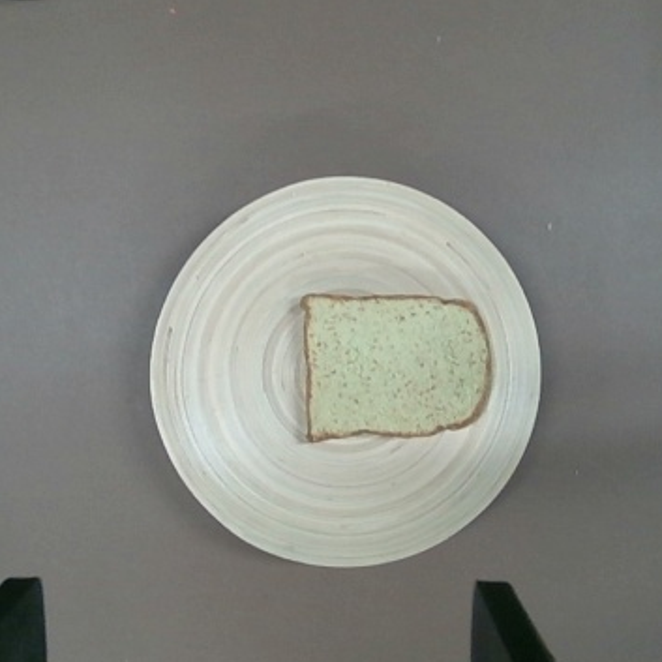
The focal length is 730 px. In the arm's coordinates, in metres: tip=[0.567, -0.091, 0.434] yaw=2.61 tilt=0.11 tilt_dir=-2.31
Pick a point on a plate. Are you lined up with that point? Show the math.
Plate: at (366, 499)
Spot straight below the gripper: (281, 434)
Offset right in the image ≈ 0.068 m
Offset up in the image ≈ -0.055 m
Image right, in the arm's axes = (cos(yaw), sin(yaw)) = (cos(2.61), sin(2.61)) = (-0.862, 0.507)
Image up, in the arm's axes = (-sin(yaw), cos(yaw)) = (-0.507, -0.862)
Move = offset right × image right + offset up × image up = 0.068 × (-0.862, 0.507) + (-0.055) × (-0.507, -0.862) = (-0.031, 0.082) m
New position = tip + move = (0.567, -0.091) + (-0.031, 0.082) = (0.536, -0.009) m
Length of the move = √((-0.031)² + 0.082²) = 0.088 m
Lined up (within 0.02 m)? 0.088 ≥ 0.02, so no
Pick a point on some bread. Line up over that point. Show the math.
Bread: at (400, 364)
Spot straight below the gripper: (281, 434)
Offset right in the image ≈ 0.095 m
Offset up in the image ≈ 0.055 m
Image right, in the arm's axes = (cos(yaw), sin(yaw)) = (cos(2.61), sin(2.61)) = (-0.862, 0.507)
Image up, in the arm's axes = (-sin(yaw), cos(yaw)) = (-0.507, -0.862)
Move = offset right × image right + offset up × image up = 0.095 × (-0.862, 0.507) + 0.055 × (-0.507, -0.862) = (-0.110, 0.001) m
New position = tip + move = (0.567, -0.091) + (-0.110, 0.001) = (0.457, -0.090) m
Length of the move = √((-0.110)² + 0.001²) = 0.110 m
Lined up before moving (within 0.02 m)? 0.110 ≥ 0.02, so no
